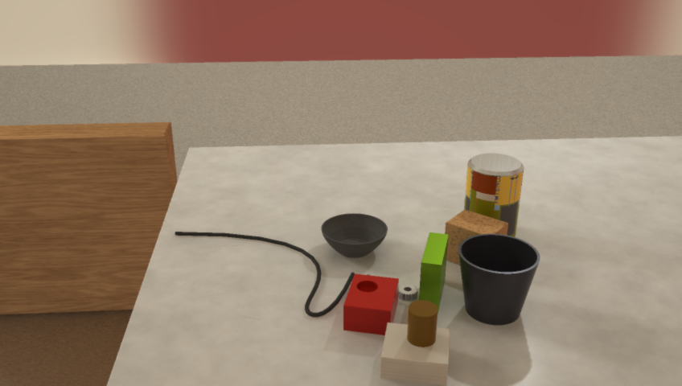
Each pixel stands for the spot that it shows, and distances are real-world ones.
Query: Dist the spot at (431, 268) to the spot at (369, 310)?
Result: about 9 centimeters
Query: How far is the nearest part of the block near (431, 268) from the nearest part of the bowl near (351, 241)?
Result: about 7 centimeters
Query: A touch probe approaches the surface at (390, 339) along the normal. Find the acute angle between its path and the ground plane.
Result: about 90°
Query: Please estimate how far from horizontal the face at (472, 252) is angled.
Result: about 79°
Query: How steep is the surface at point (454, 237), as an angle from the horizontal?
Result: about 90°
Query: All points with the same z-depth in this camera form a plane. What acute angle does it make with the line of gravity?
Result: about 25°
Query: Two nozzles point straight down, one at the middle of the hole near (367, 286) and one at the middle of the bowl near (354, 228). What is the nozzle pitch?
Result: about 14 centimeters
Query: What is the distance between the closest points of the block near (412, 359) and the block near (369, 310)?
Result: about 1 centimeter
